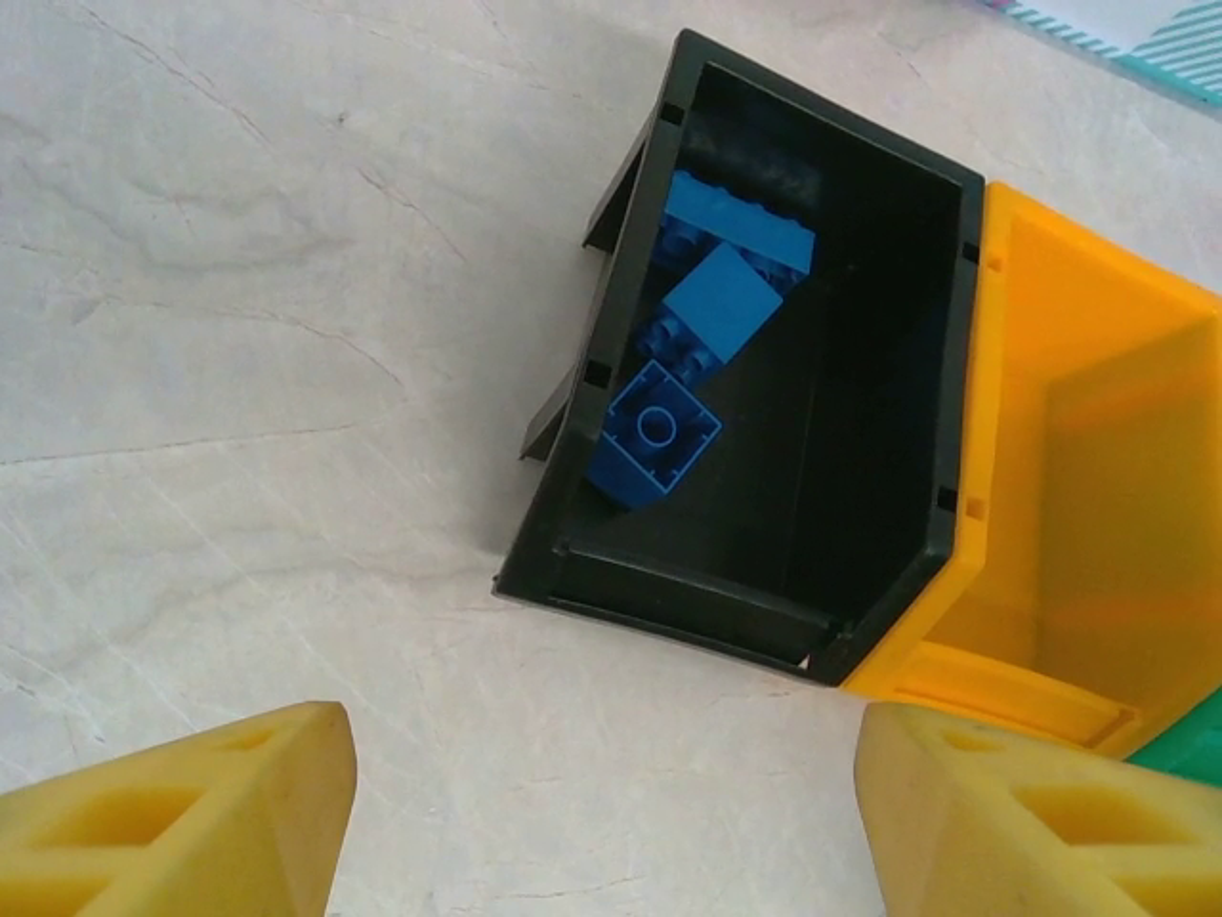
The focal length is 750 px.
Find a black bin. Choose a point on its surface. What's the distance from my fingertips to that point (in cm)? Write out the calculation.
Where the fingertips would meet: pixel (606, 744), depth: about 9.3 cm
Black bin: pixel (808, 526), depth: about 28.1 cm
Forward = object depth - fingertip depth = 28.1 - 9.3 = 18.8 cm
Right of the fingertips: about 7.7 cm
Down from the fingertips: about -1.1 cm
Straight-line distance = sqrt(forward^2 + right^2 + down^2) = sqrt(18.8^2 + 7.7^2 + (-1.1)^2) = 20.3 cm
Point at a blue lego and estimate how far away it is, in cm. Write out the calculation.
Position in the image: (655, 425)
Edges: (603, 492), (686, 392)
Span in the image = sqrt((686 - 603)^2 + (492 - 392)^2) = 130 px
Physical span: about 4.5 cm
Depth = focal length * physical span / span in the image = 750 * 4.5 / 130 = 26.0 cm
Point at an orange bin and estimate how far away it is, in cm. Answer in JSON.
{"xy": [1066, 625], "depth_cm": 30.3}
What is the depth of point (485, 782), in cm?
23.8
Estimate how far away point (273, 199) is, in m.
0.262
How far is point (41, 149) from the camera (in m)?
0.242
